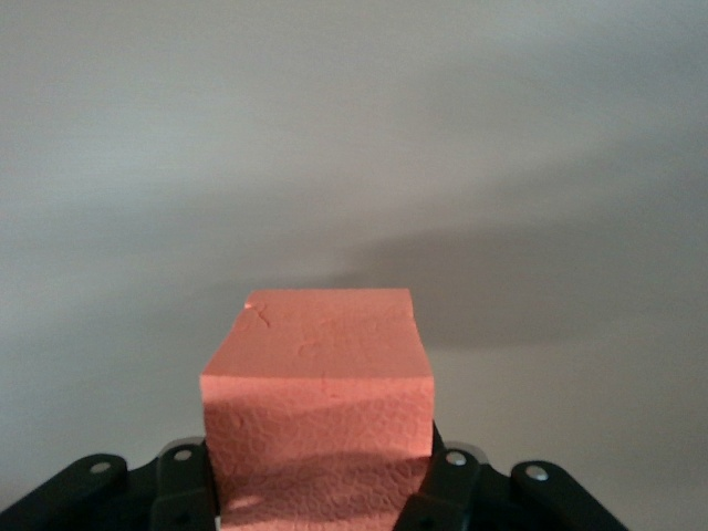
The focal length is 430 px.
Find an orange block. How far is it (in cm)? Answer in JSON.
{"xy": [318, 378], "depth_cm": 11.3}
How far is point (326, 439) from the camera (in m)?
0.117
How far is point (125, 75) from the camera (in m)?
0.193
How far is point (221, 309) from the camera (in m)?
0.229
